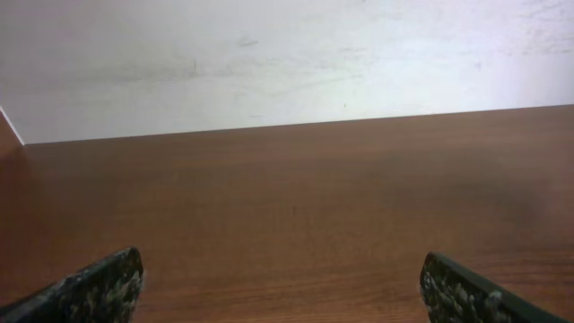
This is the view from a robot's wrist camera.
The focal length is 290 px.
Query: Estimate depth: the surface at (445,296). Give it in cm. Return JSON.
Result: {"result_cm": 8.3}
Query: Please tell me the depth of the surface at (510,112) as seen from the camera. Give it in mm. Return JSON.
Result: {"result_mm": 609}
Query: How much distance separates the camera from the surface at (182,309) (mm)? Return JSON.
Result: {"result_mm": 268}
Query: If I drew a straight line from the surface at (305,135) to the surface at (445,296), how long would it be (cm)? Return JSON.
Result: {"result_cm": 50.0}
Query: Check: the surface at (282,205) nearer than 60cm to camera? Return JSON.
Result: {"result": true}
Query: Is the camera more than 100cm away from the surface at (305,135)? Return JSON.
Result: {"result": false}
